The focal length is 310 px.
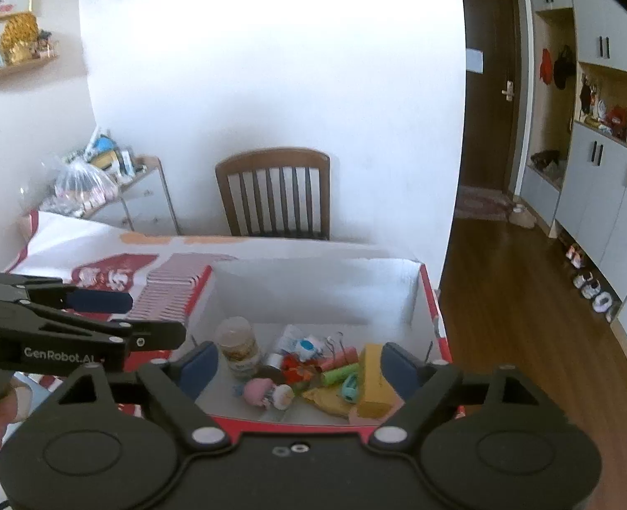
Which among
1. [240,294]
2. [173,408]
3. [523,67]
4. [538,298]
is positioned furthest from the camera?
[523,67]

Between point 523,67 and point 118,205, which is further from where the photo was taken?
point 523,67

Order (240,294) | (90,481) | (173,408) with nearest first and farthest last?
(90,481)
(173,408)
(240,294)

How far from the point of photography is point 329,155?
1178 millimetres

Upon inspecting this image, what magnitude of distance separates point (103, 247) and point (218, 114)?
0.72m

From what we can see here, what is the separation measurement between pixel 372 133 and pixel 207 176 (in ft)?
2.36

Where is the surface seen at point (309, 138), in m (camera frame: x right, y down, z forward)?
(-0.014, -0.454, 1.148)

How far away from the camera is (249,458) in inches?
1.86

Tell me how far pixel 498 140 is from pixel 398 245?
196.4cm

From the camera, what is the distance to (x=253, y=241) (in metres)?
0.64

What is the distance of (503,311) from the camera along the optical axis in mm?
1431

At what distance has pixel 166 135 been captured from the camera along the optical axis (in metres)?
1.19

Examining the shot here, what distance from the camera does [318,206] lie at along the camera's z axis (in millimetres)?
1277

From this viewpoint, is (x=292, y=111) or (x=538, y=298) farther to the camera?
(x=538, y=298)

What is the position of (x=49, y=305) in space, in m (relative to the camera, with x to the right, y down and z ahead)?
(-0.185, 0.032, 0.156)

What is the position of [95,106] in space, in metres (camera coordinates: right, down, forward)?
(-1.044, -0.750, 1.104)

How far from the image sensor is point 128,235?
72.1 centimetres

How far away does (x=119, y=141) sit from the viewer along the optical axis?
121.6cm

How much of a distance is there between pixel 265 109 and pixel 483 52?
222.2cm

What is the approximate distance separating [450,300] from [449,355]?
4.689 feet

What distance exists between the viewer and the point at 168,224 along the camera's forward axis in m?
1.35

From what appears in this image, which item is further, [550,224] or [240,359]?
[550,224]

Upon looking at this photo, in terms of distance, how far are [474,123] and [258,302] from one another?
8.931ft
